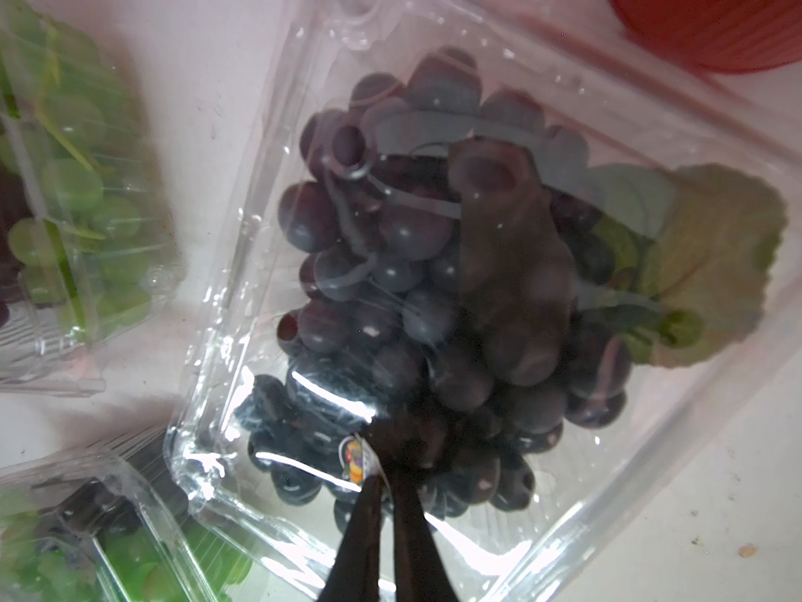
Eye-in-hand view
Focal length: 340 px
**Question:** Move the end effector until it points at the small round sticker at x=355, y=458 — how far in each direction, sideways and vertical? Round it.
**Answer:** Shift 1 centimeter to the left and 1 centimeter up.

